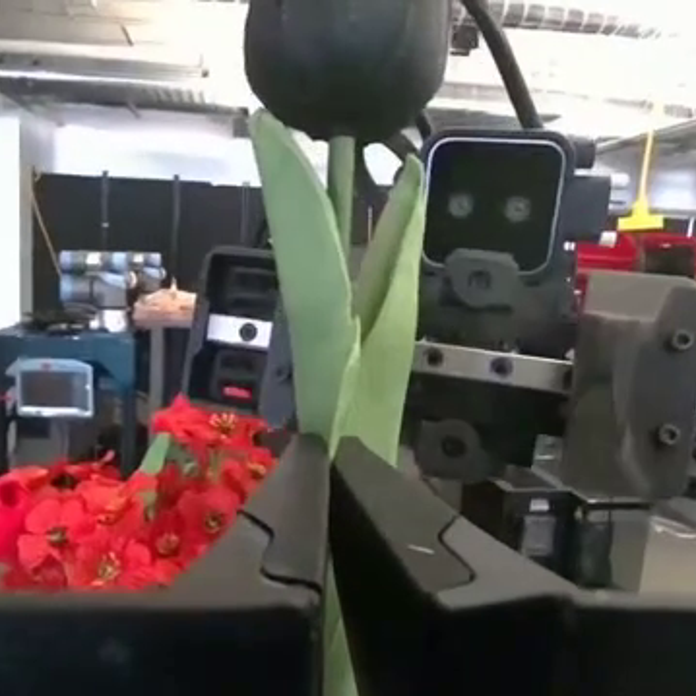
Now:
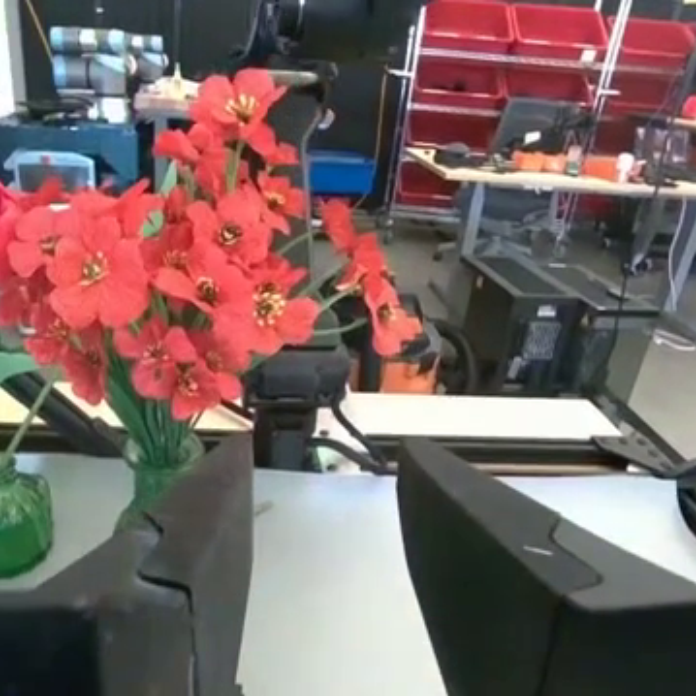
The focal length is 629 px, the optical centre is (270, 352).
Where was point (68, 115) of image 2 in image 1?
[71, 325]
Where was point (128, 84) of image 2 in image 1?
[129, 296]
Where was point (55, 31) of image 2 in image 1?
[64, 254]
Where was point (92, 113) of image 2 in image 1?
[93, 323]
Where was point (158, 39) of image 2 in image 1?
[156, 256]
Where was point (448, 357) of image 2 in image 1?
hidden
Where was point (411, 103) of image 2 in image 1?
hidden
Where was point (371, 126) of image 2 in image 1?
hidden
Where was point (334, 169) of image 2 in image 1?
hidden
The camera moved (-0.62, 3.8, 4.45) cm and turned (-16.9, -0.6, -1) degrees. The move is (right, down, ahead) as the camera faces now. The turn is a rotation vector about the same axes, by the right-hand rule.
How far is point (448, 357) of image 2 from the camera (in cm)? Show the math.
Same point in image 1: hidden, so can't triangulate
Depth by eye ≈ 216.6 cm
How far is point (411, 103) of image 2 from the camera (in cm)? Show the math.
Same point in image 1: hidden, so can't triangulate
Depth by eye ≈ 393.0 cm
